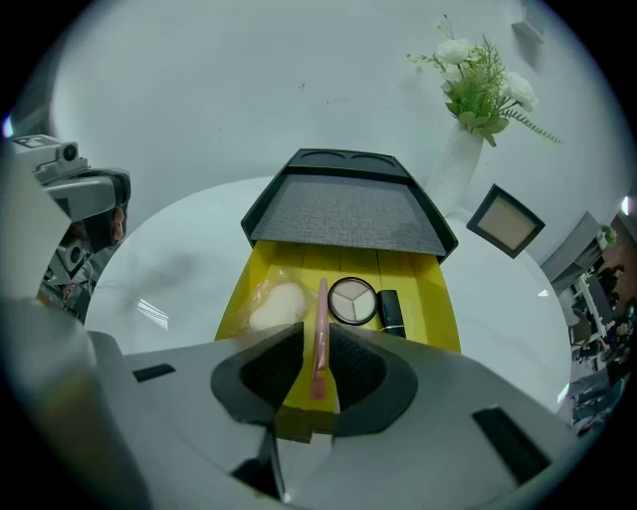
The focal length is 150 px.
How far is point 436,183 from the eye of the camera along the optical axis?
22.5 cm

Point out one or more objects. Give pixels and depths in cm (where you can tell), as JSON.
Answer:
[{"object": "yellow box", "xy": [445, 304], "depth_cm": 11.1}, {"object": "round compact", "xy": [353, 300], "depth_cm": 14.0}, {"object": "pink brush", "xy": [320, 334]}, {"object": "clear wrapper", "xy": [277, 306]}, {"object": "black lipstick", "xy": [390, 312], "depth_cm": 12.7}]

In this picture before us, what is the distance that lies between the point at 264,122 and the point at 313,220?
0.345 metres

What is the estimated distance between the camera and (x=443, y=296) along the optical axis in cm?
11.6

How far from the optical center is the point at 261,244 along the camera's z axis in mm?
155

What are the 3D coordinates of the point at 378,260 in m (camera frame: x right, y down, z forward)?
(0.078, 0.010, 0.187)

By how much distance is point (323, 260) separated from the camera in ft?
0.616

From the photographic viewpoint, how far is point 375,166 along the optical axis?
0.223 metres

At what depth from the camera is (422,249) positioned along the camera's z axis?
0.413ft

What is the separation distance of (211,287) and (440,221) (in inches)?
11.22

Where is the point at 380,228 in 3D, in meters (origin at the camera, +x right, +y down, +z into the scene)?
(0.063, -0.024, 0.144)

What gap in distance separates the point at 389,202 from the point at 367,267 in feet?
0.286

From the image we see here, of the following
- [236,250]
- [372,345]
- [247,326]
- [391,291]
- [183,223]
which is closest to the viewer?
[372,345]

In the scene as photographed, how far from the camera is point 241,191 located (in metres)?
0.326

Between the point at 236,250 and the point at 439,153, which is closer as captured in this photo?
the point at 236,250

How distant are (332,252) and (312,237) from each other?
65mm

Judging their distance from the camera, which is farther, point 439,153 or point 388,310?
point 439,153

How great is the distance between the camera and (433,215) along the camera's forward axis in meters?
0.145
